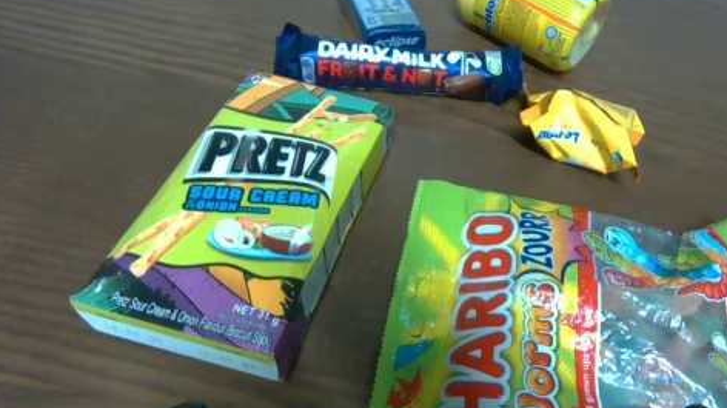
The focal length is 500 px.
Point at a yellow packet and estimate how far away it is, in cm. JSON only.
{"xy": [587, 130], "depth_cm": 27.6}
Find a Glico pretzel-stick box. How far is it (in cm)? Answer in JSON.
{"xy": [205, 287], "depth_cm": 18.5}
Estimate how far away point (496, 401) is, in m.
0.19
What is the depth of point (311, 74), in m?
0.29
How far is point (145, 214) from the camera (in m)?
0.20
